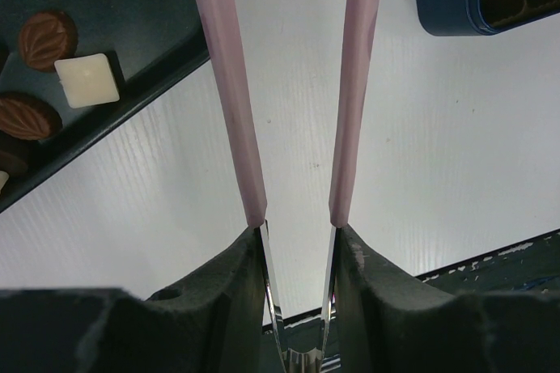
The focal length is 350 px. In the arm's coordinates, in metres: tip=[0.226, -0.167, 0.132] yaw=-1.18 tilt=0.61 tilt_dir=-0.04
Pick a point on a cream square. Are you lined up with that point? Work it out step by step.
Cream square: at (87, 81)
Spot straight below the gripper: (253, 153)
Error right in the image ≈ -0.097 m
Error up in the image ≈ 0.056 m
Image right, in the arm's axes = (cos(yaw), sin(yaw)) = (cos(-1.18), sin(-1.18)) = (0.381, -0.925)
Image up, in the arm's axes = (-sin(yaw), cos(yaw)) = (0.925, 0.381)
Move = error right * image right + error up * image up = -0.097 * (0.381, -0.925) + 0.056 * (0.925, 0.381) = (0.015, 0.111) m
New position = tip + move = (0.226, -0.167) + (0.015, 0.111) = (0.241, -0.056) m
Distance to move = sqrt(0.015^2 + 0.111^2) = 0.112 m
Lined up (within 0.02 m)? 0.112 >= 0.02, so no
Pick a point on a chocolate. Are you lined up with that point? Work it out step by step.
Chocolate: at (47, 39)
Spot straight below the gripper: (253, 153)
Error right in the image ≈ -0.112 m
Error up in the image ≈ 0.079 m
Image right, in the arm's axes = (cos(yaw), sin(yaw)) = (cos(-1.18), sin(-1.18)) = (0.381, -0.925)
Image up, in the arm's axes = (-sin(yaw), cos(yaw)) = (0.925, 0.381)
Move = error right * image right + error up * image up = -0.112 * (0.381, -0.925) + 0.079 * (0.925, 0.381) = (0.030, 0.134) m
New position = tip + move = (0.226, -0.167) + (0.030, 0.134) = (0.256, -0.033) m
Distance to move = sqrt(0.030^2 + 0.134^2) = 0.137 m
Lined up (within 0.02 m)? 0.137 >= 0.02, so no
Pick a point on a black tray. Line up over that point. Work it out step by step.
Black tray: at (137, 23)
Spot straight below the gripper: (253, 153)
Error right in the image ≈ -0.067 m
Error up in the image ≈ 0.088 m
Image right, in the arm's axes = (cos(yaw), sin(yaw)) = (cos(-1.18), sin(-1.18)) = (0.381, -0.925)
Image up, in the arm's axes = (-sin(yaw), cos(yaw)) = (0.925, 0.381)
Move = error right * image right + error up * image up = -0.067 * (0.381, -0.925) + 0.088 * (0.925, 0.381) = (0.056, 0.096) m
New position = tip + move = (0.226, -0.167) + (0.056, 0.096) = (0.282, -0.071) m
Distance to move = sqrt(0.056^2 + 0.096^2) = 0.111 m
Lined up already (within 0.02 m)? 0.111 >= 0.02, so no
